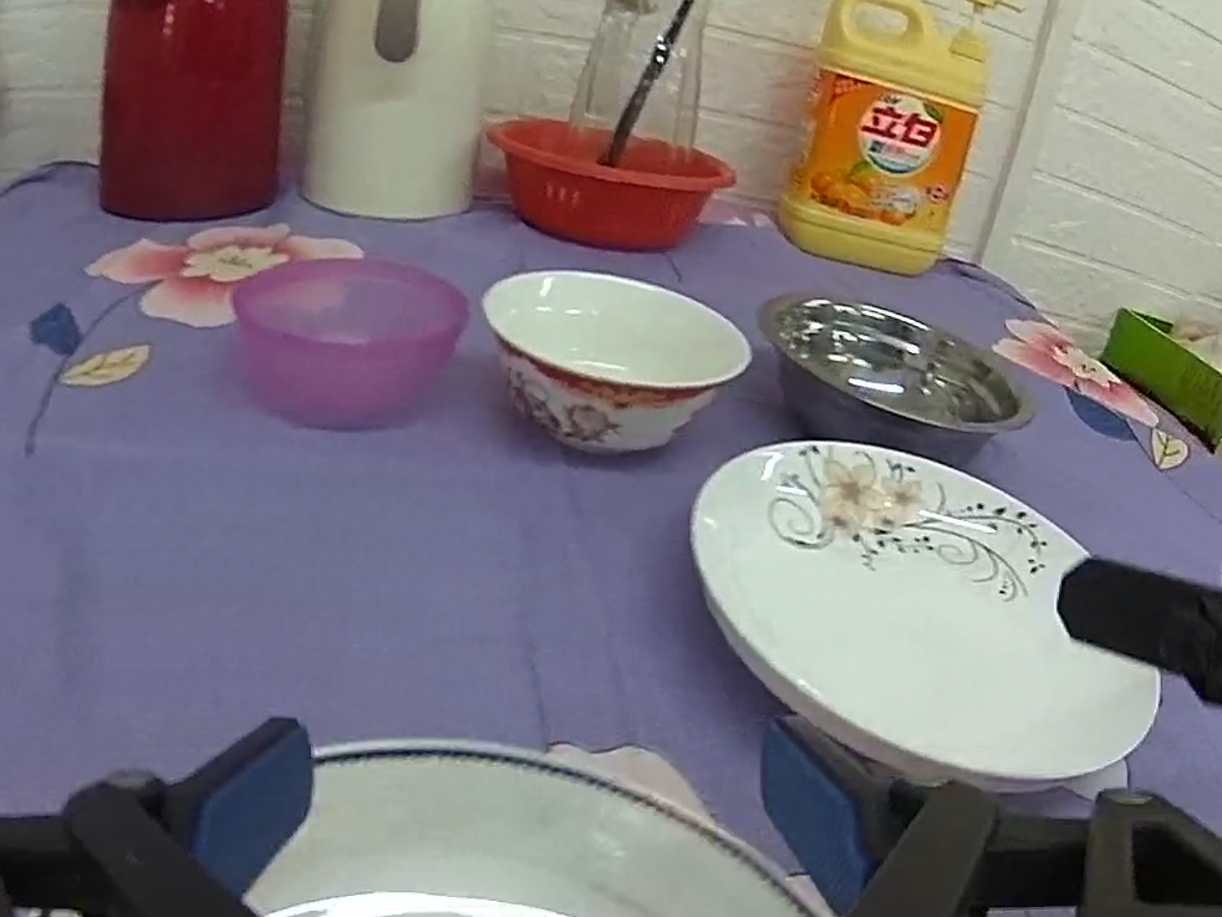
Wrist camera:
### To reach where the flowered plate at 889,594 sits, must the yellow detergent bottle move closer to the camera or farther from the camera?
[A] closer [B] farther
A

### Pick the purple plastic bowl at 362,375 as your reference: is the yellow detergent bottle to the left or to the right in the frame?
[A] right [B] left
A

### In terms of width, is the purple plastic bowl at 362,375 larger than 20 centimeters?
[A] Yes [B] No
B

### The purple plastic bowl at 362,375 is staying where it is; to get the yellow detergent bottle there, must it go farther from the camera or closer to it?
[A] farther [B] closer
B

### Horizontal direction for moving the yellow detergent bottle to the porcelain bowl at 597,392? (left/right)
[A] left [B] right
A

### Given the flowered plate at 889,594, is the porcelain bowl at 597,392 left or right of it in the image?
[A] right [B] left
B

